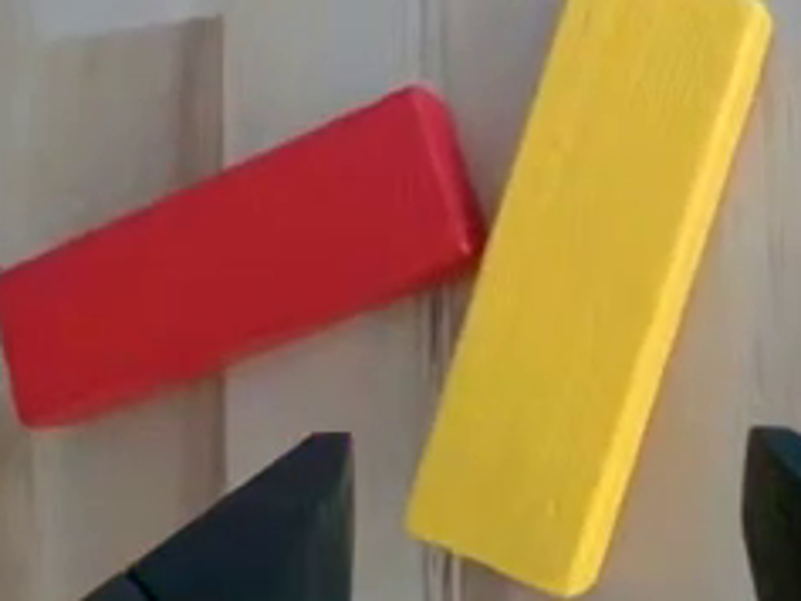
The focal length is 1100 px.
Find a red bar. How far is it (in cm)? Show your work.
Pixel: (238, 254)
Endpoints: (199, 179), (266, 345)
Span in the image = sqrt((266 - 199)^2 + (345 - 179)^2) = 179 px
Real span: about 3.1 cm
Distance = focal length * real span / span in the image = 1100 * 3.1 / 179 = 19.1 cm
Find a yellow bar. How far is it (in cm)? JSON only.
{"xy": [589, 275], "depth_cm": 16.1}
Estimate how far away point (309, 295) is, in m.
0.178
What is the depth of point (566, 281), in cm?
16.2
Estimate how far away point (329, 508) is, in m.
0.090
